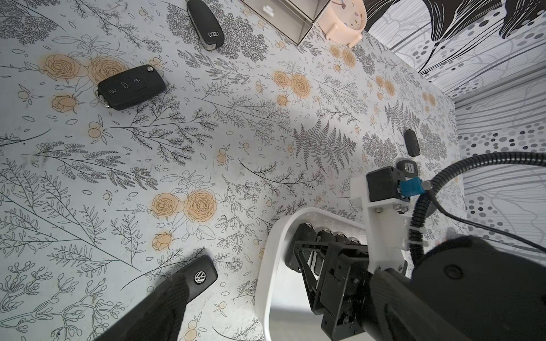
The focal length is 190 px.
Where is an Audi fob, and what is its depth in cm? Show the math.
Position in the image: (202, 17)
Endpoints: (194, 28), (216, 18)
Span in the image = sqrt((216 - 194)^2 + (28 - 18)^2) = 24 px
Actual span ≈ 3.5 cm
Distance = focal length * actual span / span in the image = 190 * 3.5 / 24 = 27.7 cm
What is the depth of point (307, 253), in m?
0.243
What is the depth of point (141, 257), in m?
0.214
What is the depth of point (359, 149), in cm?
40.9
